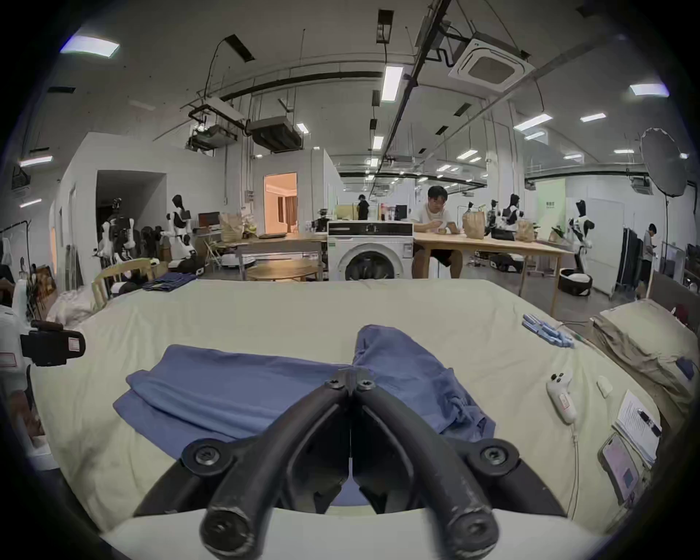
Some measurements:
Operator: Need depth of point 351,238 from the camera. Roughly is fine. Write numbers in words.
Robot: Four feet
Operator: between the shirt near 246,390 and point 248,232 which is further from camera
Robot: Point 248,232
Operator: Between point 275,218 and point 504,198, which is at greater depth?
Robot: Point 275,218
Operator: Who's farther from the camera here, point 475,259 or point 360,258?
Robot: Point 475,259
